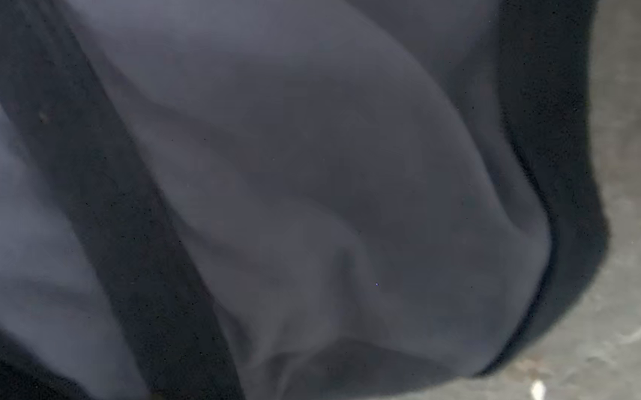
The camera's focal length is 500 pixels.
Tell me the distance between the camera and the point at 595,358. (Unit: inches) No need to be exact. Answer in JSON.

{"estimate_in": 6}

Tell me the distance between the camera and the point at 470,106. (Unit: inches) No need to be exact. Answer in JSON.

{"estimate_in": 5}

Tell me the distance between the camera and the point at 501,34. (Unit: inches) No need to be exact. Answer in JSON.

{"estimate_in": 4}

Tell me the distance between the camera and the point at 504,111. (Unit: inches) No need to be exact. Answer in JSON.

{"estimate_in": 5}

